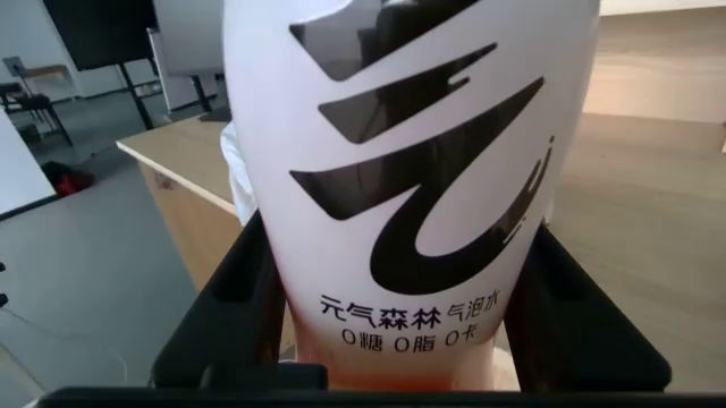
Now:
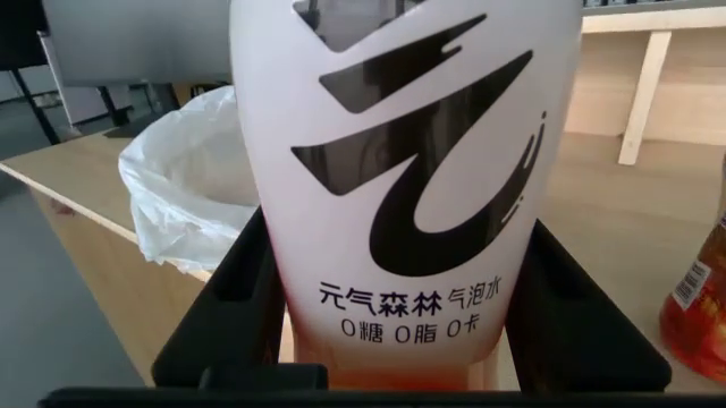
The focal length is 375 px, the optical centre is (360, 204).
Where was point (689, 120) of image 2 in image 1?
out of view
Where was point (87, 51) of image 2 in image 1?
[188, 44]
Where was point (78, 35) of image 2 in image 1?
[181, 30]
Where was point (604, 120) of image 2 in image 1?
[707, 106]
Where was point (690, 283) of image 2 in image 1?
out of view
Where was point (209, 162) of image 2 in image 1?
hidden
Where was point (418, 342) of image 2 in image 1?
moved
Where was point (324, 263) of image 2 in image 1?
moved
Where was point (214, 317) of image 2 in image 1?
on the gripper
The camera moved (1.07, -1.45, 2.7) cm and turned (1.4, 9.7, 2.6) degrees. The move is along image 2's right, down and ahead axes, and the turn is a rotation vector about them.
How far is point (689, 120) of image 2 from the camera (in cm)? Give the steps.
Same point in image 1: out of view, so can't triangulate
Depth by eye ≈ 47.7 cm
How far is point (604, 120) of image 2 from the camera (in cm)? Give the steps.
Same point in image 1: (707, 106)
Lens distortion: small
Corrected for the turn = (707, 106) rotated by (-1.4, -9.7, -2.6) degrees = (599, 115)
Shift in x = 599 − 604 = -5 px, too small to triangulate
Depth by eye ≈ 54.8 cm
